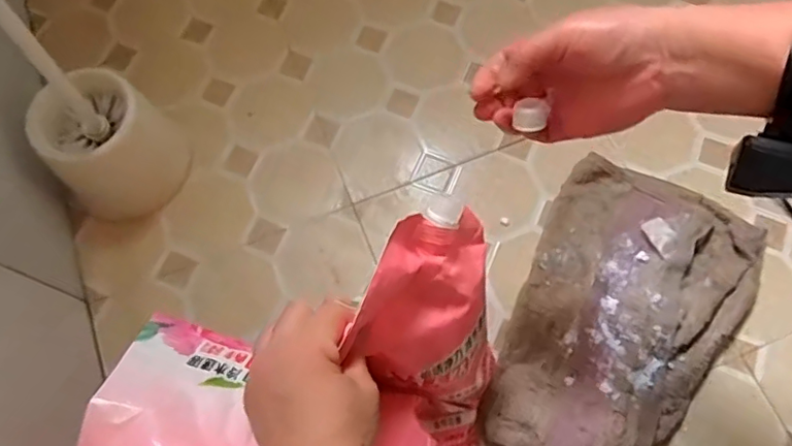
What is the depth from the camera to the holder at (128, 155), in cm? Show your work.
Opposite edges: (48, 83), (158, 209)
Actual span across the view ≈ 17.2 cm
Span in the image = √((158 - 48)² + (209 - 83)²) = 167 px
Focal length ≈ 590 px
Depth = focal length × actual span / span in the image = 590 × 17.2 / 167 = 60.8 cm
